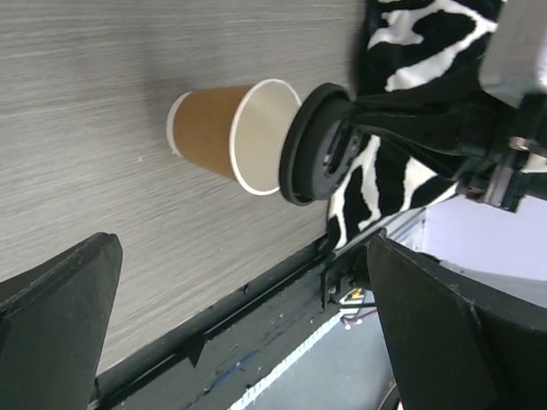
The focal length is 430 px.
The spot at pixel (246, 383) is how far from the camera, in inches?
21.1
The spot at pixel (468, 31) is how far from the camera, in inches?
20.7
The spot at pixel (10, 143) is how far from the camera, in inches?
10.5
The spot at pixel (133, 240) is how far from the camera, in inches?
14.2
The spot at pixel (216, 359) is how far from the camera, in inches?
18.9
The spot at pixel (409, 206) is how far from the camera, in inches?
24.8
